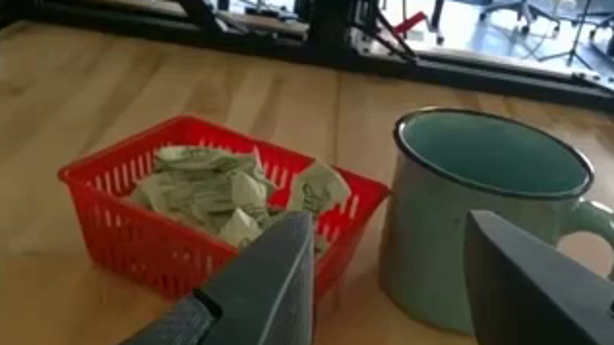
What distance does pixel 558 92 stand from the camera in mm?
728

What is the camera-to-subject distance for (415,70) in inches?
28.48

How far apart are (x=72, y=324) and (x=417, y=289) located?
17.5 cm

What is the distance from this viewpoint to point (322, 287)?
314 mm

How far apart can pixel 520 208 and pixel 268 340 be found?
0.26 metres

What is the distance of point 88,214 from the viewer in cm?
33.2

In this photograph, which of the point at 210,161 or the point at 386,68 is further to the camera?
the point at 386,68

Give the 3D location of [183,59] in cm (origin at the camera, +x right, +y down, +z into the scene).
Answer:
(-13.2, -12.3, 68.5)

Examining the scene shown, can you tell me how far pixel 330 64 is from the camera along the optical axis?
2.380 feet

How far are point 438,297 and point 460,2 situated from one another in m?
4.11

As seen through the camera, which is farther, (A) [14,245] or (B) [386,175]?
(B) [386,175]

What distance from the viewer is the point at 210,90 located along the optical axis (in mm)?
614

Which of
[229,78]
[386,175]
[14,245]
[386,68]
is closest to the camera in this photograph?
[14,245]

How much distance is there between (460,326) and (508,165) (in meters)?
0.10

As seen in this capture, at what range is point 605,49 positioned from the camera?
13.402 feet

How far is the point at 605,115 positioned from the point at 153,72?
1.679 ft

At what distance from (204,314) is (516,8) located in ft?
14.49

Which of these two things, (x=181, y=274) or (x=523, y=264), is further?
(x=181, y=274)

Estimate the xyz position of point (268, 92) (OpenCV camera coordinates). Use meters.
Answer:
(-0.037, -0.081, 0.632)

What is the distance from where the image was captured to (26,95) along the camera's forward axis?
0.54m

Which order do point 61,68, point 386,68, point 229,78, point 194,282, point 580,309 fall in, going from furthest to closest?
point 386,68 > point 229,78 > point 61,68 > point 194,282 > point 580,309

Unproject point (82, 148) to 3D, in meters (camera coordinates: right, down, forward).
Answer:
(-0.164, -0.018, 0.474)

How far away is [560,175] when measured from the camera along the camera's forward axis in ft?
1.14
